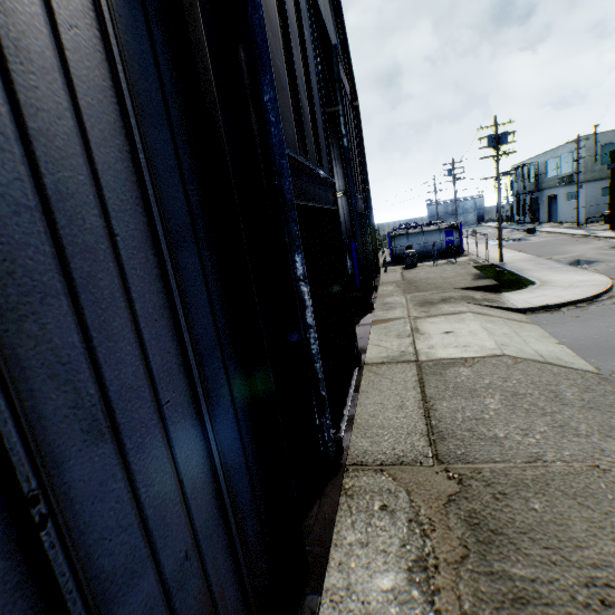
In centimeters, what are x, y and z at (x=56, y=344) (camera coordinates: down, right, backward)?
(17, -116, -169)

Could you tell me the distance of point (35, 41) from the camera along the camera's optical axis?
1.76 m

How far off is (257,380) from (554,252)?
31.2 m

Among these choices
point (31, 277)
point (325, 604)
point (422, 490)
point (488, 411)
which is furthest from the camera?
point (488, 411)

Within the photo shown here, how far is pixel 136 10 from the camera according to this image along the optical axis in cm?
253

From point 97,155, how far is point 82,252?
23.5 inches

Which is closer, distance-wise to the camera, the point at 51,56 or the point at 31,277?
the point at 31,277

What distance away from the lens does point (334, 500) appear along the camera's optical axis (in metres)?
5.24

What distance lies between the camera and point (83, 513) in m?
1.73

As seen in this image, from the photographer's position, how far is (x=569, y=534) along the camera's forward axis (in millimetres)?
4124

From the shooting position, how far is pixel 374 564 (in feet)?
13.8

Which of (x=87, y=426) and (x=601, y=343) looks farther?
(x=601, y=343)

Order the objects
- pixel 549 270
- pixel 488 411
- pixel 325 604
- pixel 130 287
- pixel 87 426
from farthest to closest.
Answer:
pixel 549 270
pixel 488 411
pixel 325 604
pixel 130 287
pixel 87 426

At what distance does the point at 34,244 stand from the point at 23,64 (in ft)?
2.78

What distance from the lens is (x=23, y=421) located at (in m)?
1.52

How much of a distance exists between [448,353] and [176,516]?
8982 millimetres

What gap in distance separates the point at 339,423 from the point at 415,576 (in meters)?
3.07

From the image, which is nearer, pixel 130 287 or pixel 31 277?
pixel 31 277

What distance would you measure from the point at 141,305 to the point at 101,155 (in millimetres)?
881

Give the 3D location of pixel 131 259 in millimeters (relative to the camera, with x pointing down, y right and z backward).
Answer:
(-292, -1073, -2218)

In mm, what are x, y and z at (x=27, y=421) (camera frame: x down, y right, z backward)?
(478, -1171, -1532)

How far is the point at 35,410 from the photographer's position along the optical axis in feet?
5.14

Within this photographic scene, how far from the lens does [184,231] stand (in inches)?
111
